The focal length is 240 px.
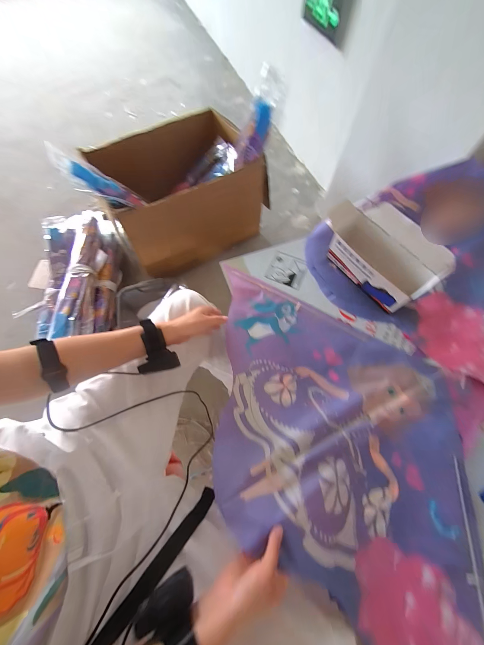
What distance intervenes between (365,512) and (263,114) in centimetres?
110.6

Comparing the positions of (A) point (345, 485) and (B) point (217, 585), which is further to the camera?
(A) point (345, 485)

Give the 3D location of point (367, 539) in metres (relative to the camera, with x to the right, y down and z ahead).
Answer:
(0.214, 0.370, 0.405)

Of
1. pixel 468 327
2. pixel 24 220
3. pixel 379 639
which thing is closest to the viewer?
pixel 379 639

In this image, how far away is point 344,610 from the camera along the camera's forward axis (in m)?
0.371

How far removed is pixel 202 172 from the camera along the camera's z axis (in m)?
1.063

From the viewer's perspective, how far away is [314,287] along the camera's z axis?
60.7 centimetres

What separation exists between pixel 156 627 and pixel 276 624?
7.29 inches

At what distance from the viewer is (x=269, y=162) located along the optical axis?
1440 millimetres

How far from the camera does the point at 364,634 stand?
0.361 metres

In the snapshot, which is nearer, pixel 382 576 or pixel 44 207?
pixel 382 576

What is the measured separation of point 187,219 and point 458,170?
2.700 ft

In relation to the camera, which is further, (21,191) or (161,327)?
(21,191)

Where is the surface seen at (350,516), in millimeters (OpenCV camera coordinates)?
(186, 332, 407)

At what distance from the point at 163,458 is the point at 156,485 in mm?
45

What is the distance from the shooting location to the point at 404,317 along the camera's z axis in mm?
557

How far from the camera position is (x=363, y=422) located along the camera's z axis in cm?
46.6

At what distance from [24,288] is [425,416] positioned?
5.388 feet

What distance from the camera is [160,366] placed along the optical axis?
0.440 m

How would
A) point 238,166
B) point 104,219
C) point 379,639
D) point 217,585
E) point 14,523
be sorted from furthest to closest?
point 104,219 → point 238,166 → point 379,639 → point 217,585 → point 14,523

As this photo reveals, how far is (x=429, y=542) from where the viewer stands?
397 millimetres

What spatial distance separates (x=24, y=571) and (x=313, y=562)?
0.376 m

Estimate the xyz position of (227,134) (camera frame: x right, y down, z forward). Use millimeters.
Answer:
(-61, -823, 1042)
